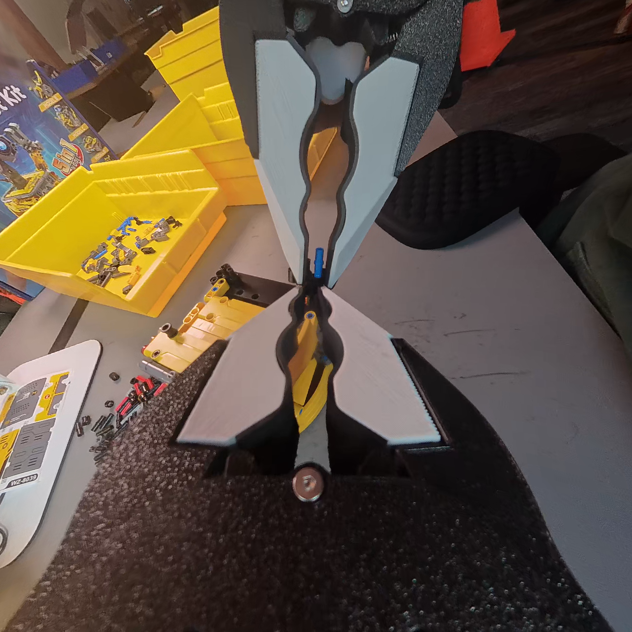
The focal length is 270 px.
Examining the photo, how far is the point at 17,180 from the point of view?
0.429 m

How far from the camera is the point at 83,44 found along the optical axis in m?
2.410

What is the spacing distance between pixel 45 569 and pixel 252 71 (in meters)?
0.377

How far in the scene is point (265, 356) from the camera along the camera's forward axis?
89 mm

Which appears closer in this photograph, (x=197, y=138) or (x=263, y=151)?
(x=263, y=151)

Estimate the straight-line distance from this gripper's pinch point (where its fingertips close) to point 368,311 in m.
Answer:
0.115

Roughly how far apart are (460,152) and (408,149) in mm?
255

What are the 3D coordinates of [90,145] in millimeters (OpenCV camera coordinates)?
(-430, -325, 507)

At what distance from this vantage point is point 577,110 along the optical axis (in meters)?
1.311

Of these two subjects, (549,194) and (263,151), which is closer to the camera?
(263,151)

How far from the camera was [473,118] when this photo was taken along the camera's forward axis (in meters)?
1.536

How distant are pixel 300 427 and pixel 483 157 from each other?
33.6cm

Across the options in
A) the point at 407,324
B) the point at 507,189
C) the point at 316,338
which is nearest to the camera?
the point at 316,338

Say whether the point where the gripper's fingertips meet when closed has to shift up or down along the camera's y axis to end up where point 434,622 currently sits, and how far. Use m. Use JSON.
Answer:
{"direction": "down", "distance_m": 0.058}

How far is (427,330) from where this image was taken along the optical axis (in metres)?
0.228

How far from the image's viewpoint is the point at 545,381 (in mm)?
183

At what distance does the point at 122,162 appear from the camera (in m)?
0.404

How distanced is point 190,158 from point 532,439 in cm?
45.6

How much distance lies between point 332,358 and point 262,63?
120 millimetres

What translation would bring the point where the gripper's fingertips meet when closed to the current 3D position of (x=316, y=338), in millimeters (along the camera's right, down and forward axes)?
(0, 29, 20)

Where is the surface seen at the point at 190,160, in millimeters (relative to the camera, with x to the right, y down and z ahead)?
(-166, -207, 352)

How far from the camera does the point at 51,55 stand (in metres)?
2.733

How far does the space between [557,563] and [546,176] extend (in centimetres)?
33.6

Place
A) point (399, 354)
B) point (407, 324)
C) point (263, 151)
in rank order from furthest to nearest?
point (407, 324), point (263, 151), point (399, 354)

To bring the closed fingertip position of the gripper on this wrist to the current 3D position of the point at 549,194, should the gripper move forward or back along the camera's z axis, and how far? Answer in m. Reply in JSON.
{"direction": "forward", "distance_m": 0.118}

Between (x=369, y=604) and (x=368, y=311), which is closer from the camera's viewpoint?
(x=369, y=604)

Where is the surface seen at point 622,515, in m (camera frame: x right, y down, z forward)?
(0.163, 0.106, 0.141)
